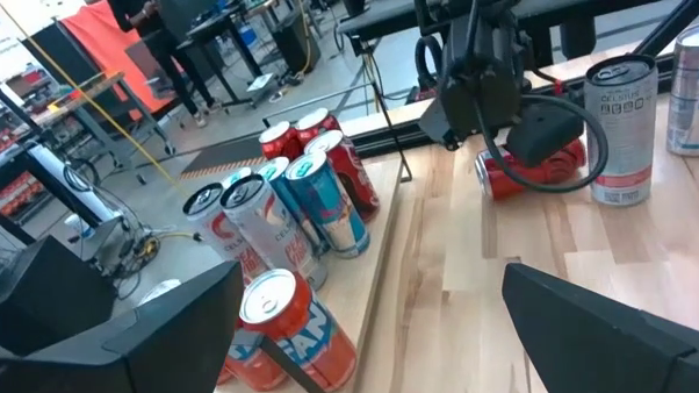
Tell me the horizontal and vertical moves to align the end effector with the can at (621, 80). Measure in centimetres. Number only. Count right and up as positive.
(24.9, 5.3)
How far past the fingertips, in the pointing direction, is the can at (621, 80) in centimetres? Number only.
26.9
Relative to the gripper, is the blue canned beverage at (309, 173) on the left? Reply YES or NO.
YES
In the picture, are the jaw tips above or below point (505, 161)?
below
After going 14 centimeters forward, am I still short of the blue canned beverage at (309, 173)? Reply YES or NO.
YES
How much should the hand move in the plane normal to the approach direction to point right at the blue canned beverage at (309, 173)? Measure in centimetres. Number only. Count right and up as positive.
(-4.5, -4.5)
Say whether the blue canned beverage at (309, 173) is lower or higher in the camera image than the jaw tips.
higher
